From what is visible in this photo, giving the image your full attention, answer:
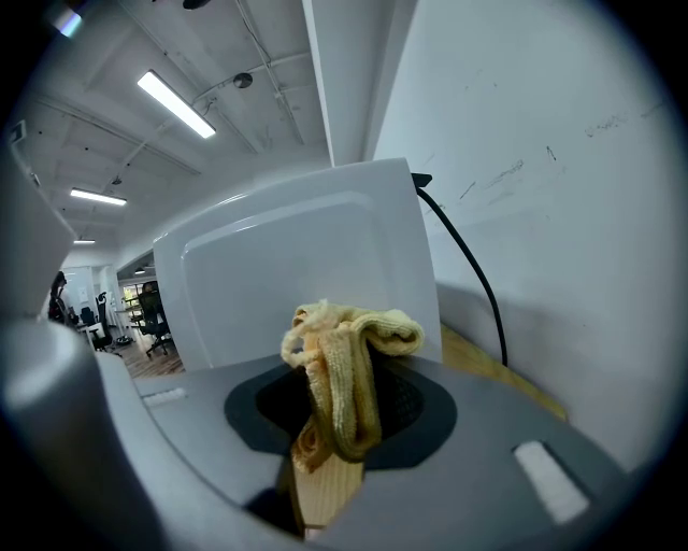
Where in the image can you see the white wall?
(538, 161)

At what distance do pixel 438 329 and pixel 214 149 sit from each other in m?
3.969

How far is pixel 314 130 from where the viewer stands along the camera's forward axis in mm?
2185

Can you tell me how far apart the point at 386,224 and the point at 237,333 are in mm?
157

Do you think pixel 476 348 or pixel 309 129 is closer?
pixel 476 348

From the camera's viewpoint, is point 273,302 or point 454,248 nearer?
point 273,302

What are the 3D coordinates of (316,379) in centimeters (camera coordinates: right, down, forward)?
(-1.4, 5.4, 7.1)

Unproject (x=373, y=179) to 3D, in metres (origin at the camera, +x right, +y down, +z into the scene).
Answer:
(0.023, -0.073, 0.119)

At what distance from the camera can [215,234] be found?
0.122 m

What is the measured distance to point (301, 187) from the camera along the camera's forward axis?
12.0cm

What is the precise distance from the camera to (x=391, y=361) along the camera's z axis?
0.252ft

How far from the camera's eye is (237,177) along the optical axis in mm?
2563

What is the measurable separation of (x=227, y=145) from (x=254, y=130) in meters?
0.719

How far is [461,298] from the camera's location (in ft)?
0.839

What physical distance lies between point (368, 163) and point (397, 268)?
9.0cm

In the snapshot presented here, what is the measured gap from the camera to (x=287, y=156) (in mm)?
2510

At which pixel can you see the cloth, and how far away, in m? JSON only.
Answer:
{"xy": [344, 371], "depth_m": 0.072}

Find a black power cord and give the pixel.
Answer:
(476, 269)

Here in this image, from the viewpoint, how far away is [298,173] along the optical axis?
2527 mm

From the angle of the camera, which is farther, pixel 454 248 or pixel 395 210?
pixel 454 248
